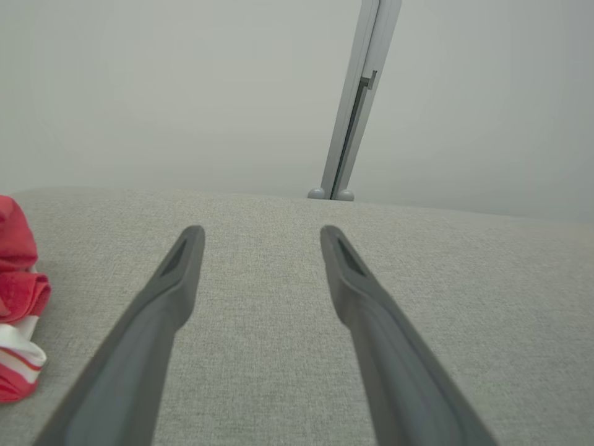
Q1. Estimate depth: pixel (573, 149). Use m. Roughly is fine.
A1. around 0.71 m

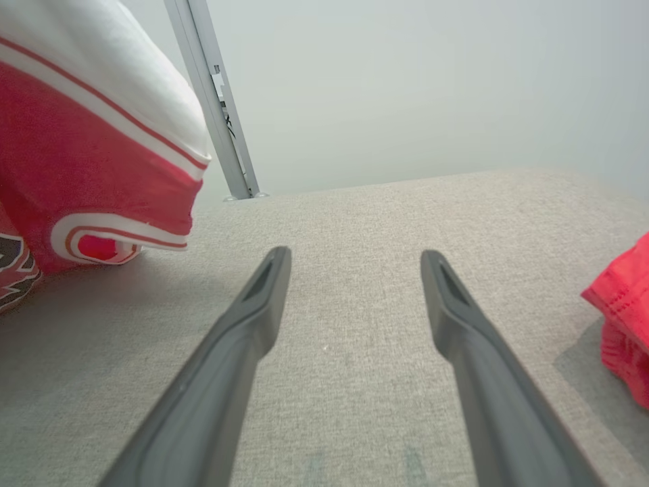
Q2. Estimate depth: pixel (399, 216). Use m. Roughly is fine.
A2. around 0.34 m

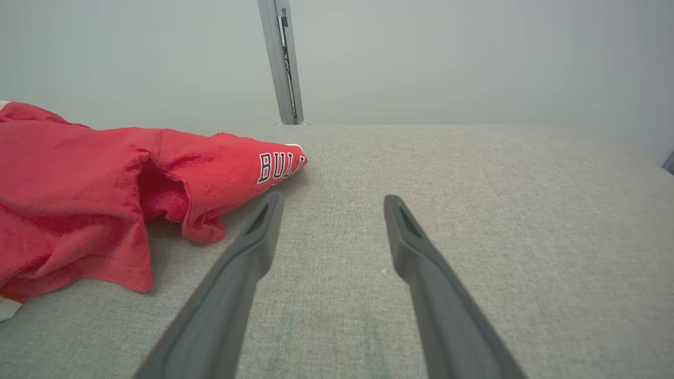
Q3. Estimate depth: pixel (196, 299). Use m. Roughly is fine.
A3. around 0.06 m

